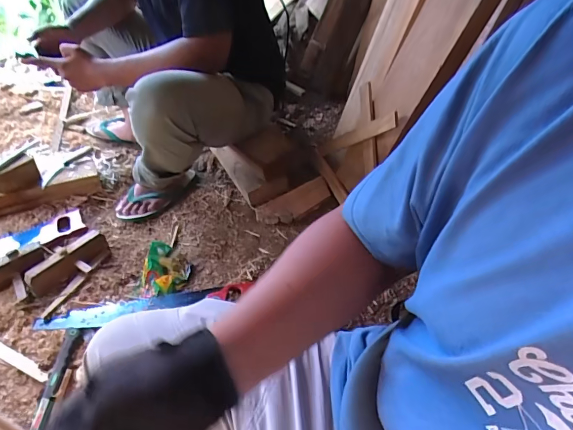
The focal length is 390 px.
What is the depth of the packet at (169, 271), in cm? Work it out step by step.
Edges: (159, 240), (159, 295)
True size: about 12.8 cm
Size in pixels = 295 - 240 = 55 px
Distance = focal length * true size / size in pixels = 390 * 12.8 / 55 = 90.8 cm
